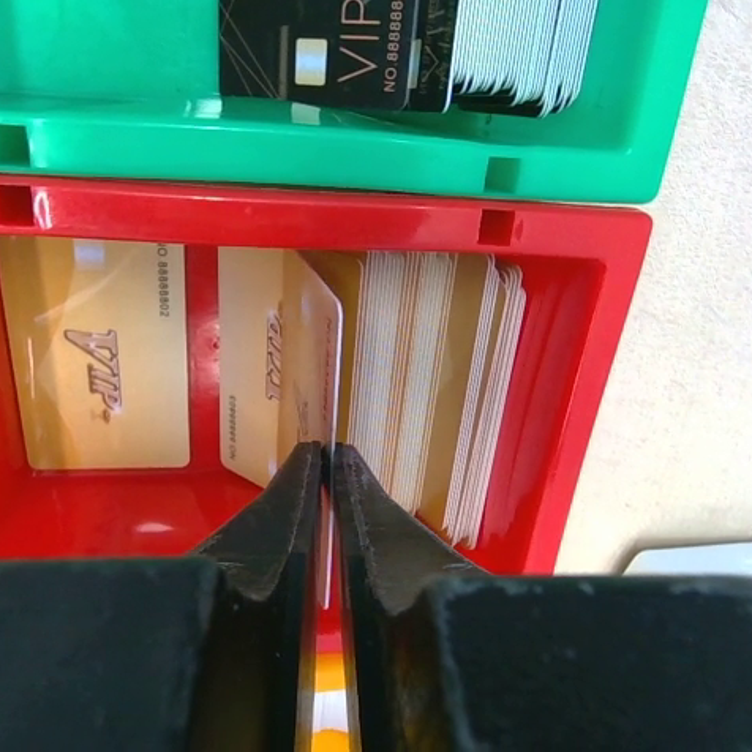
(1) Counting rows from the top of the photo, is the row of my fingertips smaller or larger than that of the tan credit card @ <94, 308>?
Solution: larger
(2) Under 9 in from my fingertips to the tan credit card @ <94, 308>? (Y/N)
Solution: Y
